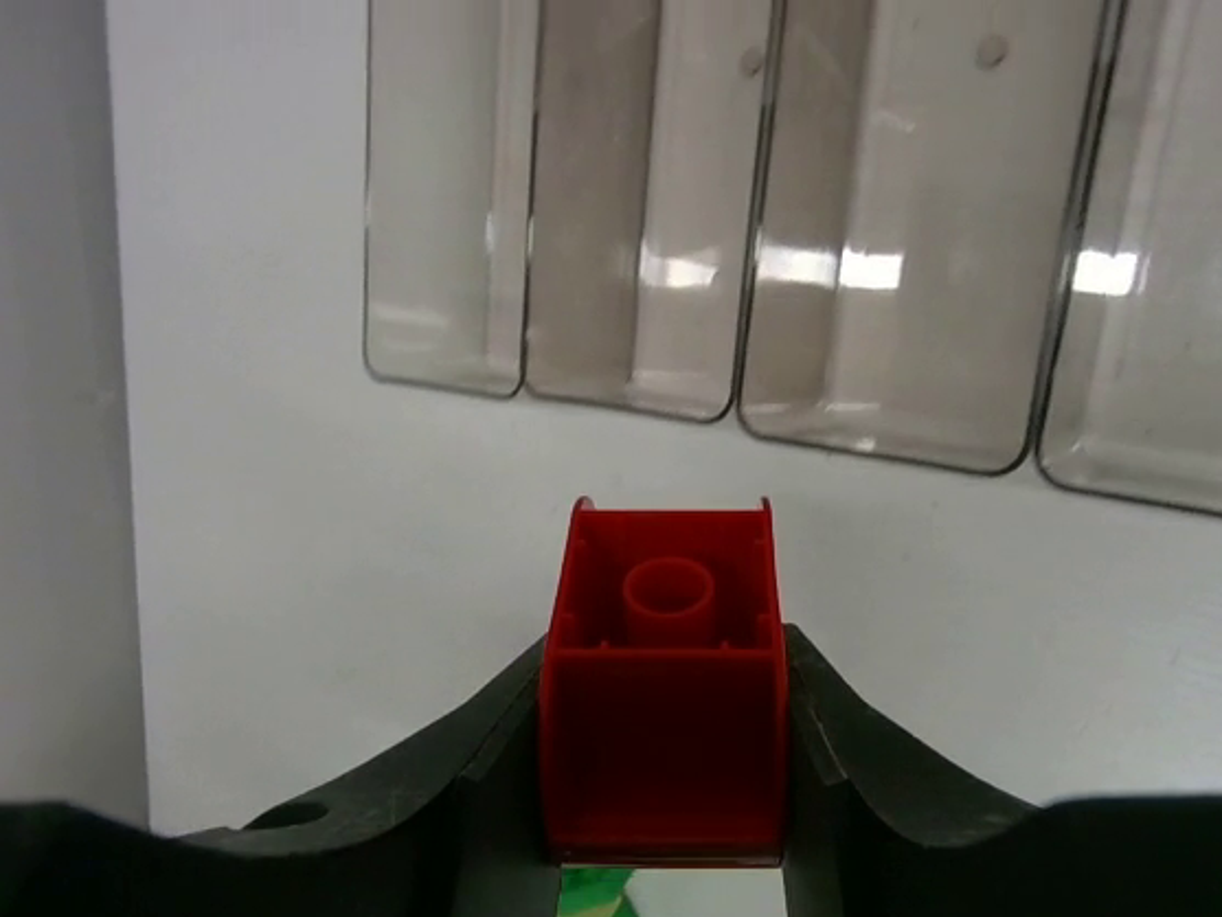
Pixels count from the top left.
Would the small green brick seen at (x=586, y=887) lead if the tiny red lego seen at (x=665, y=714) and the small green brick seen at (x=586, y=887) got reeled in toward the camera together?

no

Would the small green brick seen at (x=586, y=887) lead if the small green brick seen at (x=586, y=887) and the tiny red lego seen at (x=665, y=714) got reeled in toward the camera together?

no

